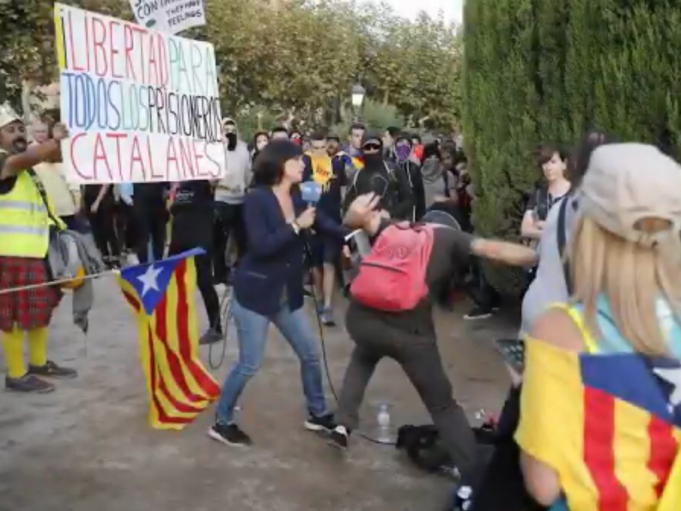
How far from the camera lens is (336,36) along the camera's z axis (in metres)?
30.1

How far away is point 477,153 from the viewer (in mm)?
8437

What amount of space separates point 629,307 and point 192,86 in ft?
14.2

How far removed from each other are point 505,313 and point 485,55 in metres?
2.58

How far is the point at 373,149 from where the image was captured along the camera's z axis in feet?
28.0

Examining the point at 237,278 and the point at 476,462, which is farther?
the point at 237,278

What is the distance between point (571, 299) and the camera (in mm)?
2052

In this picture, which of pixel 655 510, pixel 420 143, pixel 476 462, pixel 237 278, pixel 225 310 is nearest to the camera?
pixel 655 510

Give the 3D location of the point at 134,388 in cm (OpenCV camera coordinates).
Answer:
(-144, 93, 671)

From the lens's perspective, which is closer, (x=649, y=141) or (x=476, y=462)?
(x=476, y=462)

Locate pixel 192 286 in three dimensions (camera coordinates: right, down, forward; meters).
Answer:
(-0.91, 0.19, 5.86)

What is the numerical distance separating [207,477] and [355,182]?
412 centimetres

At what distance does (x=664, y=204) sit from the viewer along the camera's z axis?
6.49 ft

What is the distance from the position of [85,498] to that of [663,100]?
4121mm

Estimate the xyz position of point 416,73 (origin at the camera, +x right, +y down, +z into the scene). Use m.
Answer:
(2.58, -6.15, 32.19)

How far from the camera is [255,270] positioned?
5253 millimetres

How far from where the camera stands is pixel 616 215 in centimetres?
198

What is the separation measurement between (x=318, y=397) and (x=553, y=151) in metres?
2.21

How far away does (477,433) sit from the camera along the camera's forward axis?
195 inches

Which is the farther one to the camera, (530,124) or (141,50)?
(530,124)

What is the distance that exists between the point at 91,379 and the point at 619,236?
18.2ft

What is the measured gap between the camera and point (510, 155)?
7.94 meters

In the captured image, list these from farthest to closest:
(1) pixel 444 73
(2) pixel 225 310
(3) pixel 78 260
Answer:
(1) pixel 444 73 > (2) pixel 225 310 > (3) pixel 78 260
